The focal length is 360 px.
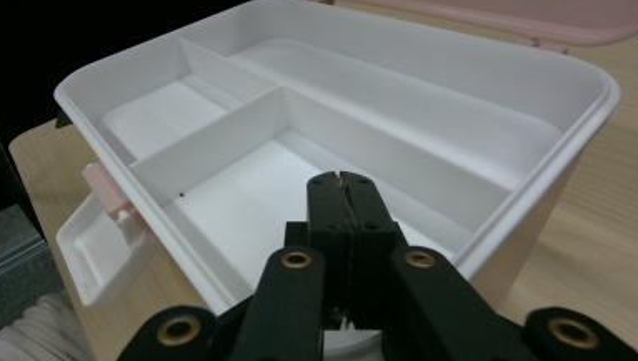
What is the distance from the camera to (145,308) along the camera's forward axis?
0.230 meters

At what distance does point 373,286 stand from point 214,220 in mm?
85

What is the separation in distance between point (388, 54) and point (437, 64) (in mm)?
30

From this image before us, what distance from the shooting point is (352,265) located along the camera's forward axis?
76 millimetres

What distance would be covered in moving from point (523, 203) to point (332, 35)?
178 millimetres

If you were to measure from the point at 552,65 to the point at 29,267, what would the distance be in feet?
4.233

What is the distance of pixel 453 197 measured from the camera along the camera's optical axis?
13.5cm

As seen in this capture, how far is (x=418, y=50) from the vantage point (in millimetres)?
190

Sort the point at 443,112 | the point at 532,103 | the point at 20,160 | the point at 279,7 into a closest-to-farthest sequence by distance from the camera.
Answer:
the point at 532,103 → the point at 443,112 → the point at 279,7 → the point at 20,160

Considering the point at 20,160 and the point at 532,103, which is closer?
the point at 532,103

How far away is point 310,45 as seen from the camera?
0.246 metres

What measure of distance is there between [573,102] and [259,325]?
145mm

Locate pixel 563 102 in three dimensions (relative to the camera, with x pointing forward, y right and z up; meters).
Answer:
(0.143, 0.095, 0.030)

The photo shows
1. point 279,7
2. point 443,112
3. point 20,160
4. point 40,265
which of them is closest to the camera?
point 443,112

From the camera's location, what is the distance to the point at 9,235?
1082mm

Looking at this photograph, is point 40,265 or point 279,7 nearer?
point 279,7

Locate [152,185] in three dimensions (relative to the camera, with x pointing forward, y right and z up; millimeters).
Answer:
(142, -67, -2)

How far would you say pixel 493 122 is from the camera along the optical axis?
168 mm

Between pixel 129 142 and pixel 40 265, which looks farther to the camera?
pixel 40 265

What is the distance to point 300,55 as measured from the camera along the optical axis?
24.0cm

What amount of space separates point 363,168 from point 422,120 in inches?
1.60

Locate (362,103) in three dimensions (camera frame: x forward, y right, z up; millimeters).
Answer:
(197, 23, 41)

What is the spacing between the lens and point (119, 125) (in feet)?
0.661
